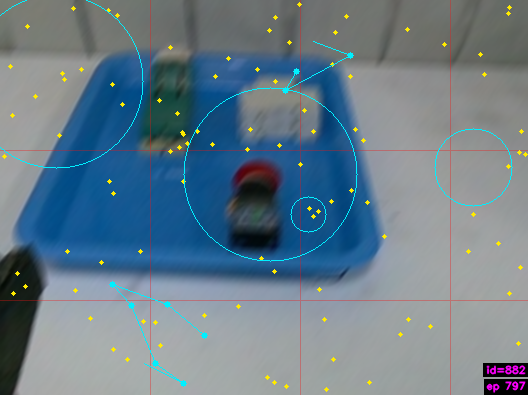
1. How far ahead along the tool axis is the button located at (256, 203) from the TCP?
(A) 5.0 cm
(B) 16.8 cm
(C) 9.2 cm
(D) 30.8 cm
D
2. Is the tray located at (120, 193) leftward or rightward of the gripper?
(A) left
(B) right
A
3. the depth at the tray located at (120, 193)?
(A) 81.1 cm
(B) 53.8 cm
B
